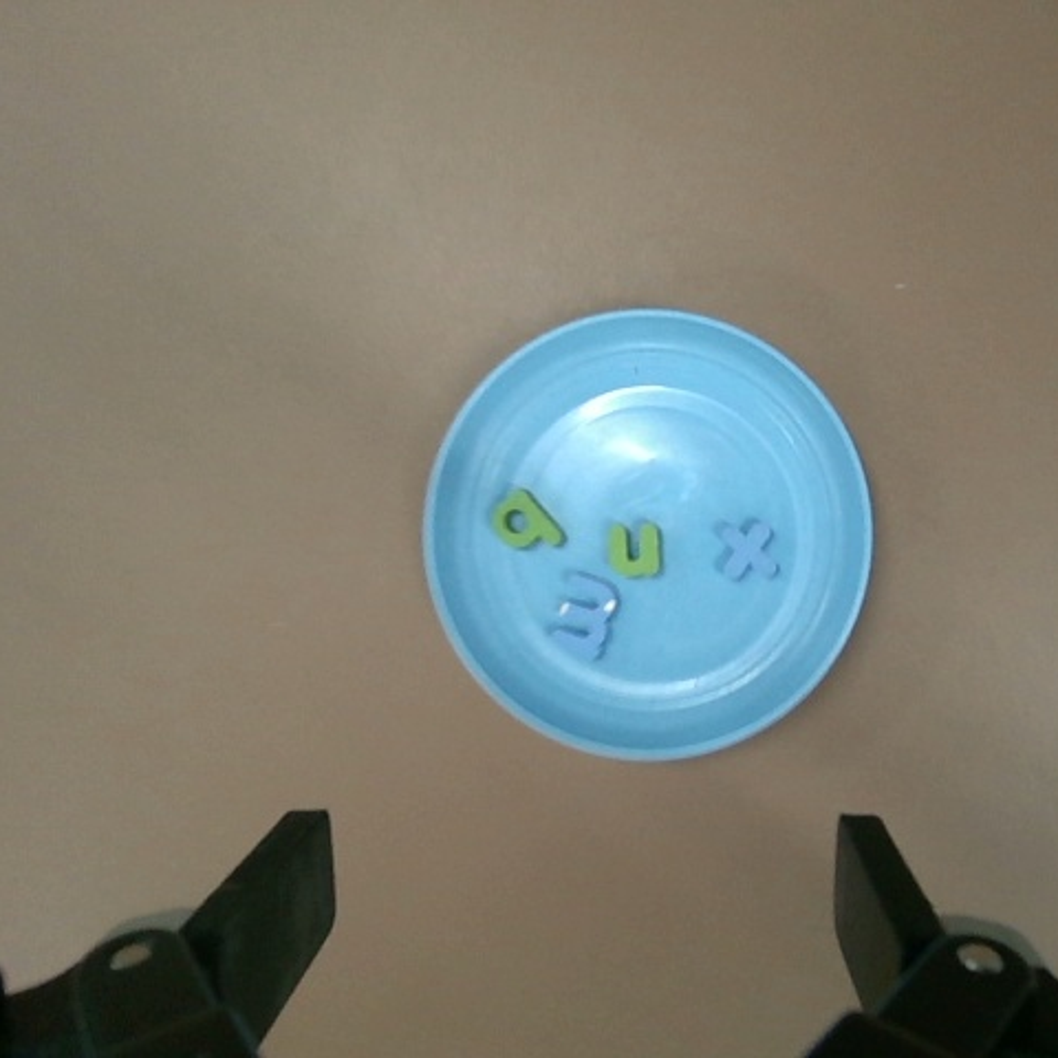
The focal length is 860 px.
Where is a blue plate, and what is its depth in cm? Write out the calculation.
Pixel: (646, 508)
Edge pixels: (648, 311), (648, 759)
Size in the image = 759 - 311 = 448 px
Real size: about 20.1 cm
Distance from the camera = focal length * real size / size in the image = 860 * 20.1 / 448 = 38.6 cm
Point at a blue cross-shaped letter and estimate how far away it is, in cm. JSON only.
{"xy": [746, 541], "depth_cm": 39.1}
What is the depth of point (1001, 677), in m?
0.391
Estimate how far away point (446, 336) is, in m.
0.412
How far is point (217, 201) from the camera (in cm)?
42.1
